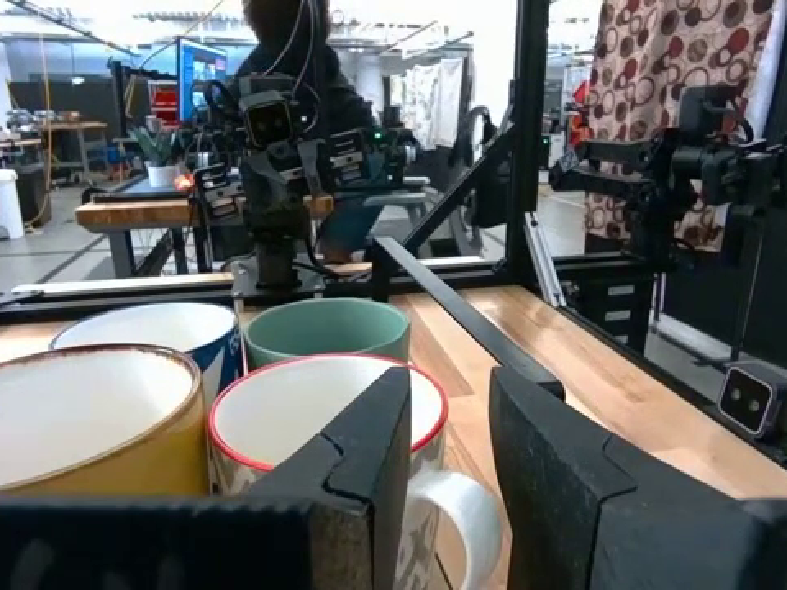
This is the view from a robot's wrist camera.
**Question:** Say which of the yellow mug at pixel (74, 420) and the white mug at pixel (276, 408) is closer to the gripper's fingertips.
Options: the white mug | the yellow mug
**Answer:** the white mug

**Question:** How far should I advance the hand so its fingertips are level with the teal mug at pixel (315, 326)?
Options: 19.9 centimeters | 12.8 centimeters
**Answer:** 19.9 centimeters

**Question:** How far must the arm move sideways so the gripper is aligned with the teal mug at pixel (315, 326)?
Options: 6.7 centimeters to the right | 6.7 centimeters to the left
**Answer:** 6.7 centimeters to the left

